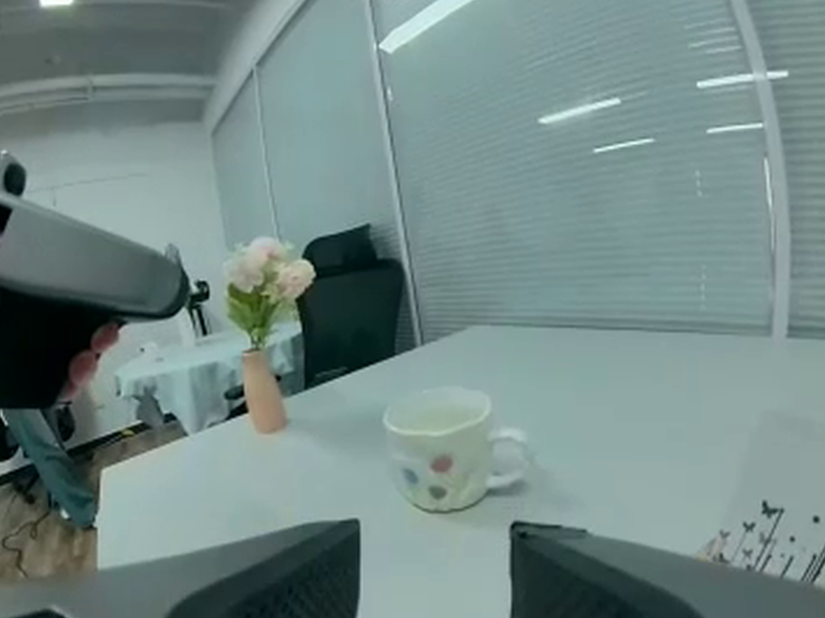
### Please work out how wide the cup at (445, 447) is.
9.6 cm

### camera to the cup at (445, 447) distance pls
27.9 cm

